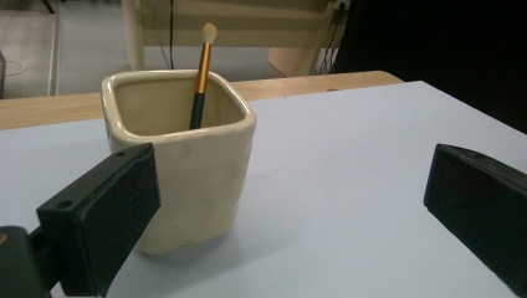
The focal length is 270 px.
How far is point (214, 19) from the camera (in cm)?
148.7
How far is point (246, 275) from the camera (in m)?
0.201
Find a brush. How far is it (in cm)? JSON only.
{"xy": [209, 29], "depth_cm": 21.7}
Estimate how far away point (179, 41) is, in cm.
147.5
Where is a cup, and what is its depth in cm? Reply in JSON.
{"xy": [204, 154], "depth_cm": 14.9}
